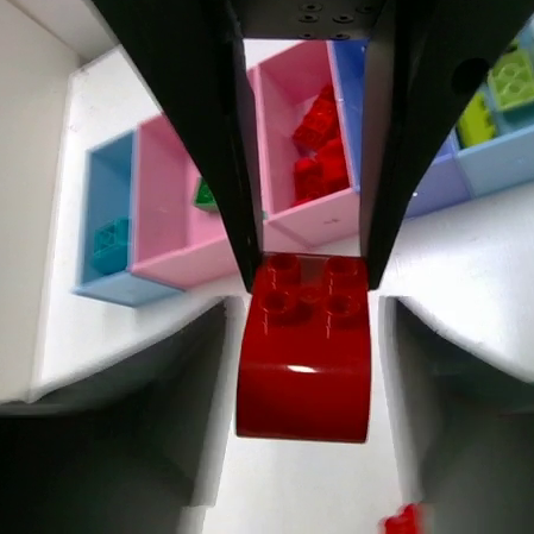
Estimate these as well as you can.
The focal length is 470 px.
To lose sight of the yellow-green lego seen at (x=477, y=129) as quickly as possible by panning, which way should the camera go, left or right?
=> Left
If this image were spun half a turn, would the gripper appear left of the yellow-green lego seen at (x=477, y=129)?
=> No
